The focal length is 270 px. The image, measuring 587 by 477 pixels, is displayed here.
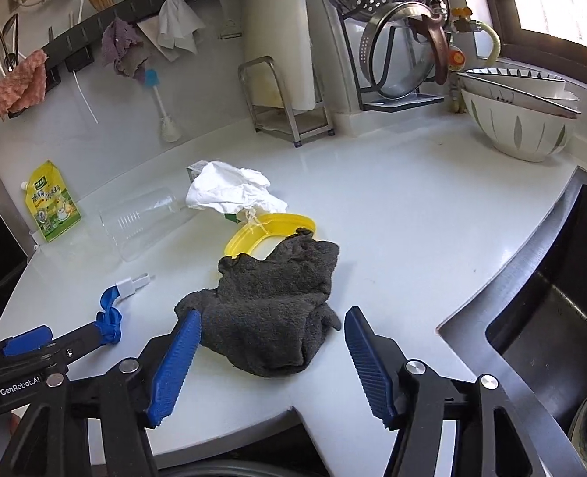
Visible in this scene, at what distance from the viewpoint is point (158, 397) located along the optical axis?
6.0 cm

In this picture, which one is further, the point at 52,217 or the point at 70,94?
the point at 52,217

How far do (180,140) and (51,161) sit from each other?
33.3cm

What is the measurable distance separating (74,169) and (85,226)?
15.5 cm

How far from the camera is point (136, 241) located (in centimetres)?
28.7

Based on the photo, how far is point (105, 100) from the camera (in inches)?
16.89

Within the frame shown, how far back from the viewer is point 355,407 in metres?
0.12

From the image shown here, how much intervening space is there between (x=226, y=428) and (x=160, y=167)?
580mm

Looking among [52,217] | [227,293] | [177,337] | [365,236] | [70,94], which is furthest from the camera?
[52,217]

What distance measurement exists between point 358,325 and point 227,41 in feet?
2.04

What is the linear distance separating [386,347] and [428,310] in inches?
3.58

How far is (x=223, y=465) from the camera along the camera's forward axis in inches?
5.77

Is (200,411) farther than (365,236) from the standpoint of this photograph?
No

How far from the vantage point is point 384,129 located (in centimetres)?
43.9

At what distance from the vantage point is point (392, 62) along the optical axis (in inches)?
14.72

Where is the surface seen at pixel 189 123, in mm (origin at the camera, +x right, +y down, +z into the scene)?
(-233, -266, 545)

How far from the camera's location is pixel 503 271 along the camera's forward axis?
16.0 centimetres

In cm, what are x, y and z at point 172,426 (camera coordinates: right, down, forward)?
(-7.2, 11.5, 12.3)

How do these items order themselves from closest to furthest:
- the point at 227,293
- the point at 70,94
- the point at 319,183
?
the point at 227,293
the point at 319,183
the point at 70,94

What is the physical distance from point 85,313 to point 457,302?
1.143 ft

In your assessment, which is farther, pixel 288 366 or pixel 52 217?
pixel 52 217

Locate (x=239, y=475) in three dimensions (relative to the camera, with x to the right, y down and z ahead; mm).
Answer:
(-36, 176, 139)

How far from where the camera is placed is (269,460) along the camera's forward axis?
151mm
